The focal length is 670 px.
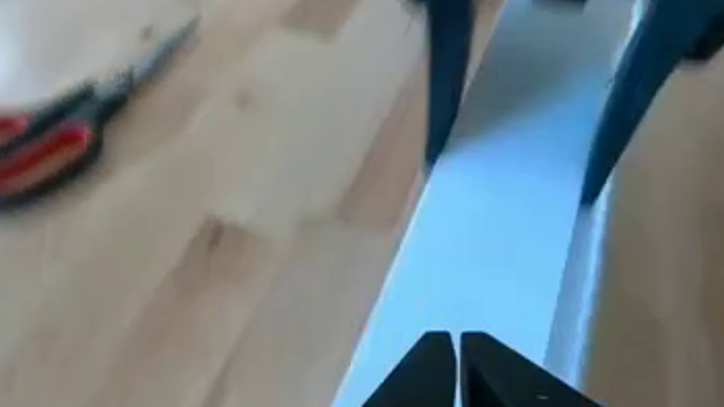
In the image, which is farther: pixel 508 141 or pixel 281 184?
pixel 281 184

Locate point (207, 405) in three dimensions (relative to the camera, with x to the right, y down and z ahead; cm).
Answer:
(-5.8, 7.6, 25.0)

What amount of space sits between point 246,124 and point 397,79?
101 millimetres

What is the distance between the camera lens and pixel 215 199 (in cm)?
33.4

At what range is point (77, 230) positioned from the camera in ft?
1.03

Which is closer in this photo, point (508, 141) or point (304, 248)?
point (508, 141)

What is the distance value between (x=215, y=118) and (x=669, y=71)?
248mm

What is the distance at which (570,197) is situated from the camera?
0.710 ft

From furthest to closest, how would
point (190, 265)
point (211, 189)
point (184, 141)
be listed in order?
point (184, 141)
point (211, 189)
point (190, 265)

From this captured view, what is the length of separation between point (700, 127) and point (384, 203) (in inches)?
8.27

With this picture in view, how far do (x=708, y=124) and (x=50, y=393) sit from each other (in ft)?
1.26

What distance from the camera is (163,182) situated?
341mm

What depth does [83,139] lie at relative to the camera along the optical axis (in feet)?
1.15

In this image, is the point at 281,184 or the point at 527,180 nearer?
the point at 527,180

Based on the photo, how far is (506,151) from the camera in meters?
0.23

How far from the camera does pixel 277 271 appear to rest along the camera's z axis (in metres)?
0.30

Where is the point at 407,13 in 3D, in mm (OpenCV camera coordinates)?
(33, -135, 487)

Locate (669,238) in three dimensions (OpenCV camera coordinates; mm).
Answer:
(154, 18, 328)

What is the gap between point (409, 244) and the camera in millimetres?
202

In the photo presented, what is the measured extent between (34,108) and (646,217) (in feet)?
1.08

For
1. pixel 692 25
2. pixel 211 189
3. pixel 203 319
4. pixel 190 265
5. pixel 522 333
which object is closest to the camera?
pixel 522 333

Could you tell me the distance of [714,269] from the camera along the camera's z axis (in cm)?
31.4

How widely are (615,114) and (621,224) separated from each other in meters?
0.13
